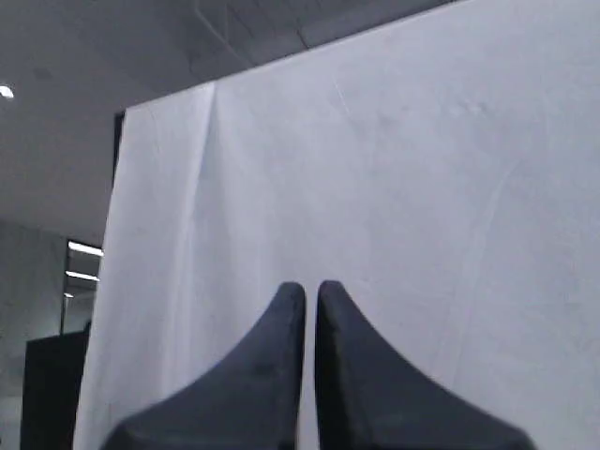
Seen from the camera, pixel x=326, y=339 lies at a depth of 9 cm.
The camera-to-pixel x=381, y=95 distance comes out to 90 cm.
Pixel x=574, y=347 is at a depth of 67 cm.
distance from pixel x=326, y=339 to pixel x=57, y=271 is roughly 717 cm
